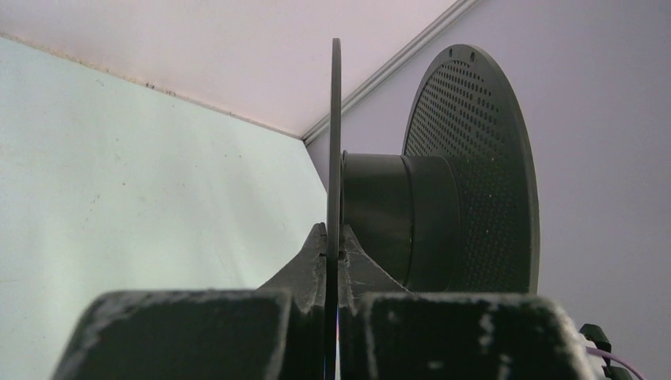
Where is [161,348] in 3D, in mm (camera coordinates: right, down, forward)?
(-16, 15, 31)

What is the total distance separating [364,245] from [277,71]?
763 millimetres

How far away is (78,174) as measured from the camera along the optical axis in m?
0.481

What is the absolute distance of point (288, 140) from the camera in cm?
102.3

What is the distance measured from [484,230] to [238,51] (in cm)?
73.3

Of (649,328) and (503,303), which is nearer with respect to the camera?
(503,303)

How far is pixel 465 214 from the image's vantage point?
0.491ft

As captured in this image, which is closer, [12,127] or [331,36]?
[12,127]

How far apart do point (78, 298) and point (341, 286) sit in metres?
0.452

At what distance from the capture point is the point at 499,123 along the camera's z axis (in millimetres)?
128

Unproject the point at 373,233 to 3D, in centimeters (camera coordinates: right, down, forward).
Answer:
(1.6, 2.0, 16.1)

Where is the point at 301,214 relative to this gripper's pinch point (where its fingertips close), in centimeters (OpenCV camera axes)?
(-9.1, 4.0, 70.3)

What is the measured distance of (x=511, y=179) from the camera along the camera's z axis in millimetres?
120

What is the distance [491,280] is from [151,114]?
0.695 meters

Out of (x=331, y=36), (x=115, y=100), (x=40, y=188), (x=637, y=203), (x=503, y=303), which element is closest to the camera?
(x=503, y=303)

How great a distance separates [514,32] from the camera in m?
0.816

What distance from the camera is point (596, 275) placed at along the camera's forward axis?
69.1cm

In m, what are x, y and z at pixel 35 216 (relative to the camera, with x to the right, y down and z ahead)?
(-0.370, 0.032, 0.411)

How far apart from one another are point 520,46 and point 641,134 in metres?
0.318

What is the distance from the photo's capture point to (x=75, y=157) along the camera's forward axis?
1.609 feet

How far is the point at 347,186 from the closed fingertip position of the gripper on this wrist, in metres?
0.026

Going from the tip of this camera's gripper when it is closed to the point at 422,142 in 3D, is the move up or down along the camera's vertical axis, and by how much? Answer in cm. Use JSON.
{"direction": "up", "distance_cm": 4.7}

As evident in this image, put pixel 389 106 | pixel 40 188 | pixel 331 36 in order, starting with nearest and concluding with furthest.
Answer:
pixel 40 188, pixel 331 36, pixel 389 106

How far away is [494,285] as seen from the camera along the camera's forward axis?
0.126 m

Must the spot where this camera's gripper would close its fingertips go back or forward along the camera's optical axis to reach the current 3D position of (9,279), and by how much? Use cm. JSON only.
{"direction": "forward", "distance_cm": 21.1}

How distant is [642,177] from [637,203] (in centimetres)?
5.0
